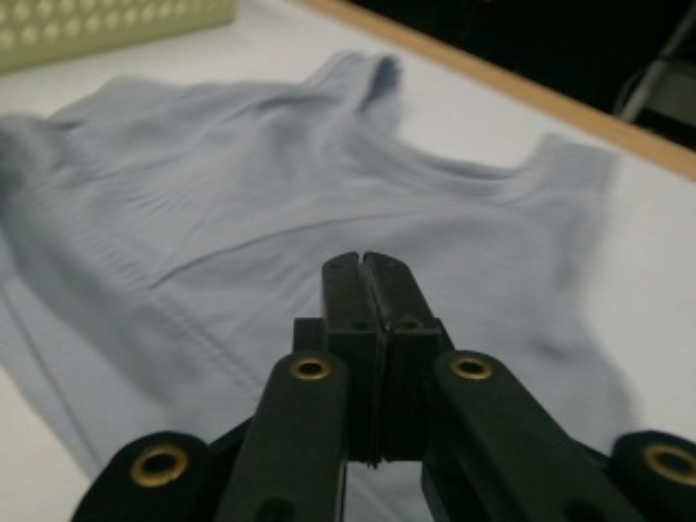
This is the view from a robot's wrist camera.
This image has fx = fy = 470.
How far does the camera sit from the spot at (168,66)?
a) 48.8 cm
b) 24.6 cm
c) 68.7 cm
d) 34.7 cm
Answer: d
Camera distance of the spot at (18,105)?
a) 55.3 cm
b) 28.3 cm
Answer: b
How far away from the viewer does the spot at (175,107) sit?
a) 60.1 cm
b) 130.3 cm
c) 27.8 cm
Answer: c
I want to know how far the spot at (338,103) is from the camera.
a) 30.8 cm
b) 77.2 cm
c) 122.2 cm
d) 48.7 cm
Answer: a
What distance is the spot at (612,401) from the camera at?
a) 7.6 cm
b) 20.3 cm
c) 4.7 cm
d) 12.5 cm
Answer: b
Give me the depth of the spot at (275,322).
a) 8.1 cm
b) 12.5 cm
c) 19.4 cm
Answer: c
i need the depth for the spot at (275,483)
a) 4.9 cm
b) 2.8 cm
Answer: a
